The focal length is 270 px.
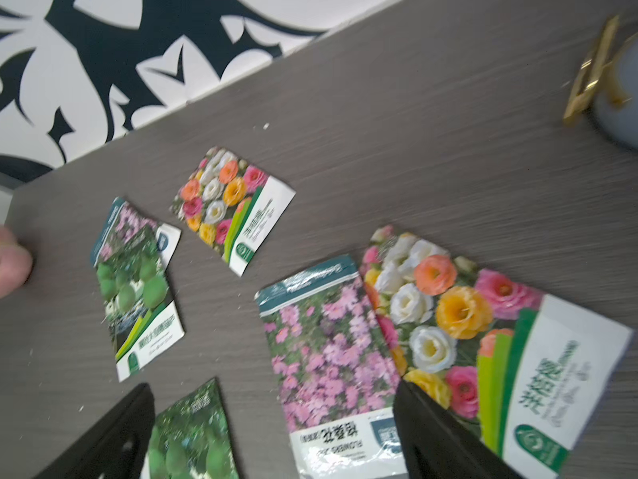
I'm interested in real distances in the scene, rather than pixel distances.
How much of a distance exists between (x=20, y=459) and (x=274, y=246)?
1.652 ft

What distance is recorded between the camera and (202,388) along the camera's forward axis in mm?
288

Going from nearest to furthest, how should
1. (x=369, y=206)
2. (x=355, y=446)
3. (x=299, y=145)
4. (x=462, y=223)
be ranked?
1. (x=355, y=446)
2. (x=462, y=223)
3. (x=369, y=206)
4. (x=299, y=145)

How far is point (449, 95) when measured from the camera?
0.306 m

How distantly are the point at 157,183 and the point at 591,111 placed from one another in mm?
530

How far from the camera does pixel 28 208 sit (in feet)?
1.845

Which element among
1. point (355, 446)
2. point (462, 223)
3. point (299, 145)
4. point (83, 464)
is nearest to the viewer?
point (83, 464)

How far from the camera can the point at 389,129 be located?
31.6cm

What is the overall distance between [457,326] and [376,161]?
170 millimetres

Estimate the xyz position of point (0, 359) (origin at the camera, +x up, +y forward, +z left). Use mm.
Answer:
(-215, 426, 607)

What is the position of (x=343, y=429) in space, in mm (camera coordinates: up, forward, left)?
(-156, 239, -20)

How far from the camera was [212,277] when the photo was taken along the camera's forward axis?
1.087 ft

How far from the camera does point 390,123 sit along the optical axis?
12.51 inches

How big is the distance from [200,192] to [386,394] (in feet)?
1.091

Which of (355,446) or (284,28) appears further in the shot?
(284,28)

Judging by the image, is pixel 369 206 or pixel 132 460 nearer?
pixel 132 460

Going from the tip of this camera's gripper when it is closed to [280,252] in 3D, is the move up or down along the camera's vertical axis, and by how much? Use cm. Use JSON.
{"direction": "up", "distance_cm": 3.7}

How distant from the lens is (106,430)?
6.4 cm

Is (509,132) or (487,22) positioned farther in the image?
(487,22)

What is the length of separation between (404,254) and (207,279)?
0.776 feet

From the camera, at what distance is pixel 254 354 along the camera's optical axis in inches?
11.18

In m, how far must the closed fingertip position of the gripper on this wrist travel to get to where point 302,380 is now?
0.184

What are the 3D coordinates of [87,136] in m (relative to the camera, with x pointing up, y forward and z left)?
(0.204, 0.504, 0.490)

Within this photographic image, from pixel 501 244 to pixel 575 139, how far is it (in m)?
0.101

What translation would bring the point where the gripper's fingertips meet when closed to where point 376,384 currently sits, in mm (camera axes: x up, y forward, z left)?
(-66, 147, -61)

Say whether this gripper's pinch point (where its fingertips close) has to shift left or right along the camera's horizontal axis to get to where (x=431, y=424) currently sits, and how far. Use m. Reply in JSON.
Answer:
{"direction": "right", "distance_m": 0.042}

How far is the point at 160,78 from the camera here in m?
0.430
